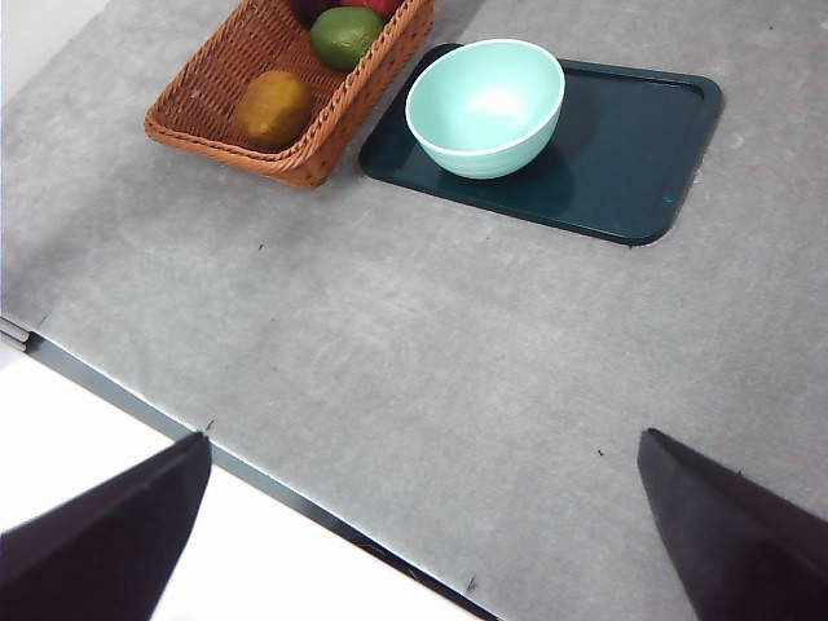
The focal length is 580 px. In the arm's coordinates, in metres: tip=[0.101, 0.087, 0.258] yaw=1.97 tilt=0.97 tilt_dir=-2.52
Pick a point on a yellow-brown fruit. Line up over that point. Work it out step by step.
Yellow-brown fruit: at (273, 109)
Spot straight below the gripper: (560, 592)
Gap right in the image ≈ -0.189 m
Gap up in the image ≈ 0.367 m
Image right, in the arm's axes = (cos(yaw), sin(yaw)) = (cos(1.97), sin(1.97)) = (-0.389, 0.921)
Image up, in the arm's axes = (-sin(yaw), cos(yaw)) = (-0.921, -0.389)
Move = gap right · image right + gap up · image up = -0.189 · (-0.389, 0.921) + 0.367 · (-0.921, -0.389) = (-0.264, -0.317) m
Target = tip + move = (0.101, 0.087) + (-0.264, -0.317) = (-0.163, -0.230) m
Distance to move = √((-0.264)² + (-0.317)²) = 0.413 m
Lined up already (within 0.02 m)? 0.413 ≥ 0.02, so no
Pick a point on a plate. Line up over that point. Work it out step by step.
Plate: at (622, 142)
Spot straight below the gripper: (560, 592)
Gap right in the image ≈ 0.085 m
Gap up in the image ≈ 0.312 m
Image right, in the arm's axes = (cos(yaw), sin(yaw)) = (cos(1.97), sin(1.97)) = (-0.389, 0.921)
Image up, in the arm's axes = (-sin(yaw), cos(yaw)) = (-0.921, -0.389)
Move = gap right · image right + gap up · image up = 0.085 · (-0.389, 0.921) + 0.312 · (-0.921, -0.389) = (-0.320, -0.043) m
Target = tip + move = (0.101, 0.087) + (-0.320, -0.043) = (-0.219, 0.044) m
Distance to move = √((-0.320)² + (-0.043)²) = 0.323 m
Lined up already (within 0.02 m)? 0.323 ≥ 0.02, so no
